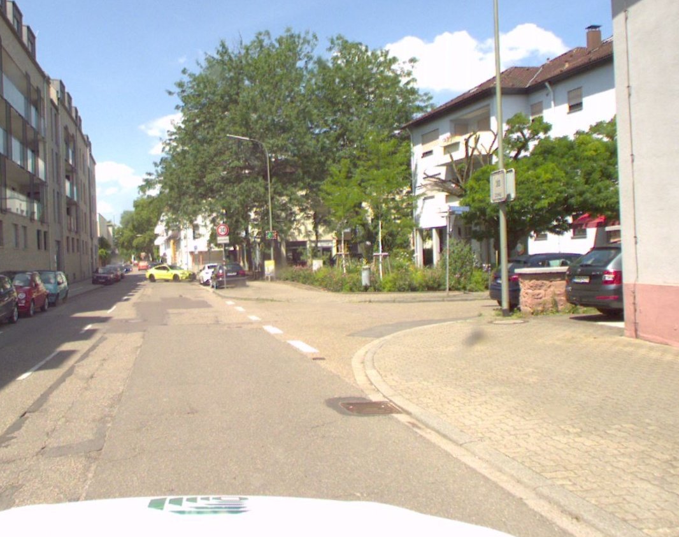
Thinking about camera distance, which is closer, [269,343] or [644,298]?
[644,298]

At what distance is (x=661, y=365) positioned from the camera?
328 inches

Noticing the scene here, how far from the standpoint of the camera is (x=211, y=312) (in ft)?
61.1

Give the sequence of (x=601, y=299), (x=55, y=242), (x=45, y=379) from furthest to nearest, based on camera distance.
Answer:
1. (x=55, y=242)
2. (x=601, y=299)
3. (x=45, y=379)

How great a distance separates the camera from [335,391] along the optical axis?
24.3 feet

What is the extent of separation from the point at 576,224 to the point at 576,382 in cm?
2297

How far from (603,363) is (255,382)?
14.1 feet

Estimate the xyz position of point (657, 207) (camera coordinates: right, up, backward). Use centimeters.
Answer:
(428, 86, -1014)

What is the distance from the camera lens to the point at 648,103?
10217 mm

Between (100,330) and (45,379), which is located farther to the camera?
(100,330)

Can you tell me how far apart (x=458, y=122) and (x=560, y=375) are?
110ft

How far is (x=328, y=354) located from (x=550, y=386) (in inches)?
135

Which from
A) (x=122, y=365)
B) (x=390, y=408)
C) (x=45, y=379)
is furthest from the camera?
(x=122, y=365)

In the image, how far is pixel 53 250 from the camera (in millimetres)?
38606

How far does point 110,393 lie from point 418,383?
363 centimetres

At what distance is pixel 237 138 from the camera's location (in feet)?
119

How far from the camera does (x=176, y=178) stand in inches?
1602

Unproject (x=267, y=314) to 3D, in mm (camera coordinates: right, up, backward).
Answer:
(-2240, -1288, -17763)

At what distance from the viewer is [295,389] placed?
737 cm

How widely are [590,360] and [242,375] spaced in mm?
4423

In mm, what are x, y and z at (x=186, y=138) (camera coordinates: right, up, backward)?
(-10778, 8830, -41176)

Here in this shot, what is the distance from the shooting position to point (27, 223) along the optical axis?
31573 millimetres

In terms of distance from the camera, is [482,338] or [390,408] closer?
[390,408]
